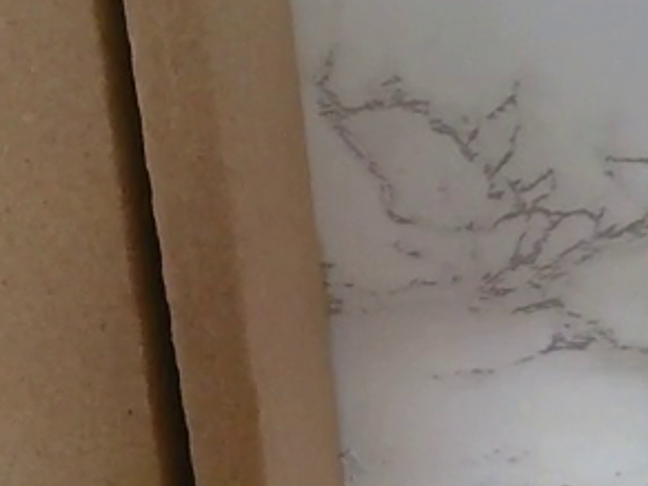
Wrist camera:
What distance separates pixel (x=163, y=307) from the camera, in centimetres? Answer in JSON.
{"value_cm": 9.0}
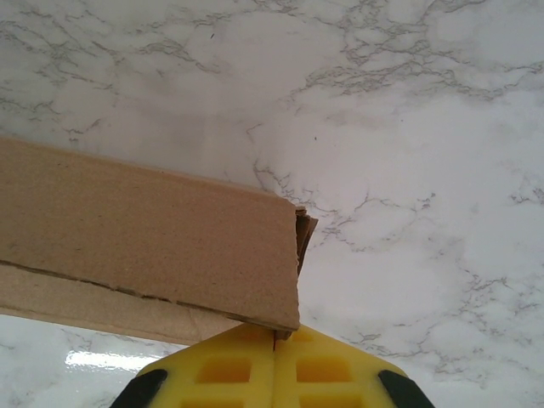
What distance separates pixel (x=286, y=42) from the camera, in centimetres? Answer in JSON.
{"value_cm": 26.2}
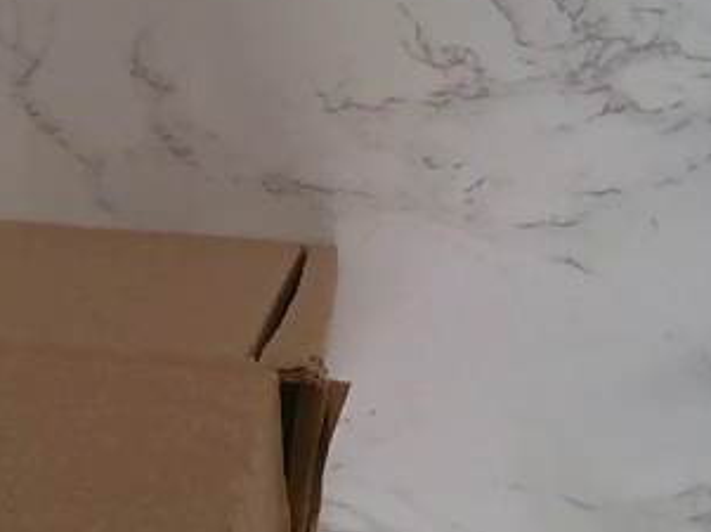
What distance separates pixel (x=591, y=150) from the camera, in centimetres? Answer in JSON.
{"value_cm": 27.2}
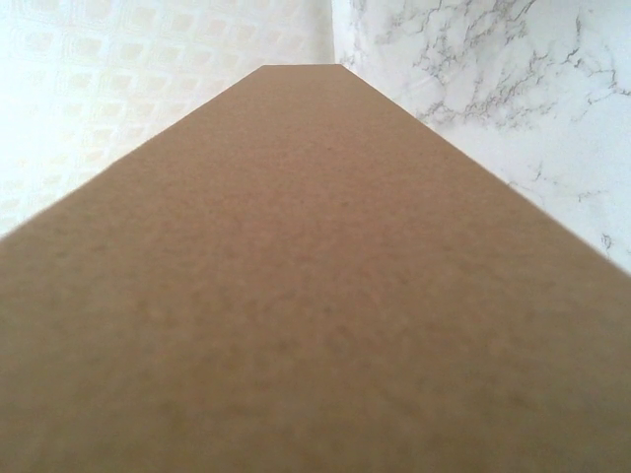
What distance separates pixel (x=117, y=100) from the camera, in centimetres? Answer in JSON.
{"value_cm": 51.8}
